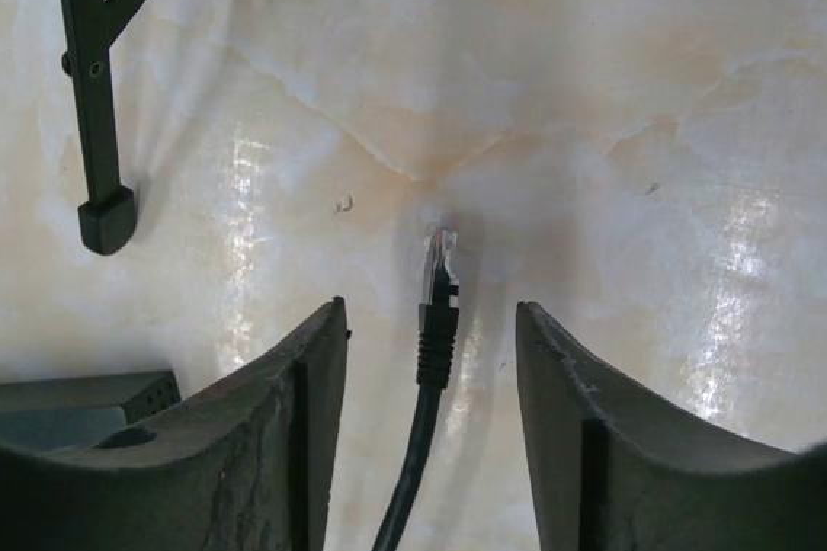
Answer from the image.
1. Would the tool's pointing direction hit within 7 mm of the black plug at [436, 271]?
No
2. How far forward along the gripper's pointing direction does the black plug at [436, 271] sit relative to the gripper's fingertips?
The axial distance from the jaws to the black plug at [436, 271] is 26 mm.
